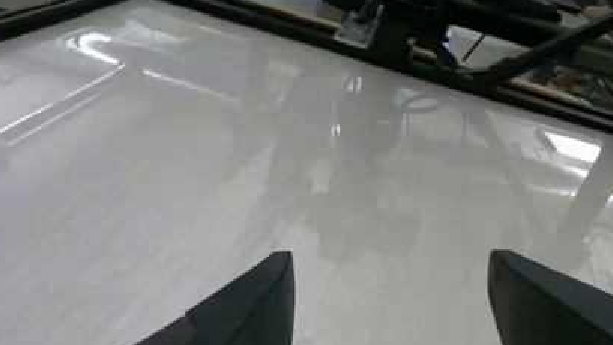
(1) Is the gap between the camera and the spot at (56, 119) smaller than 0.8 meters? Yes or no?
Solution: Yes.
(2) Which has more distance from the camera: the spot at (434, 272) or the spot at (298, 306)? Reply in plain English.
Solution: The spot at (434, 272) is further.
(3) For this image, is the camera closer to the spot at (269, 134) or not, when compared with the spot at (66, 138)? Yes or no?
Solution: No.
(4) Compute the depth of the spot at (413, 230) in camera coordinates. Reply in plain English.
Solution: 0.378 meters, roughly.
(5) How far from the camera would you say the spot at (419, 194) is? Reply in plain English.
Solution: Maybe 0.428 meters.
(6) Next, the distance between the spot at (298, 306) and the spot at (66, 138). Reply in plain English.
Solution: approx 0.231 meters
